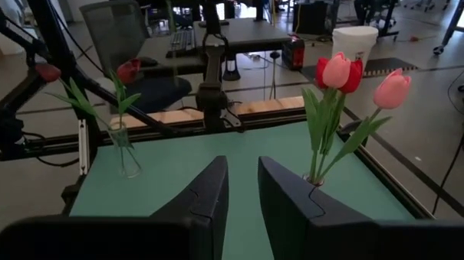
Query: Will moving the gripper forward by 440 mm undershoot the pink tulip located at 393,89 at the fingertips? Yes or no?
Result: No.
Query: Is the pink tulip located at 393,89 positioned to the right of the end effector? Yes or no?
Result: Yes.
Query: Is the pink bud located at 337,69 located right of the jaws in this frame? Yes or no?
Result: Yes.
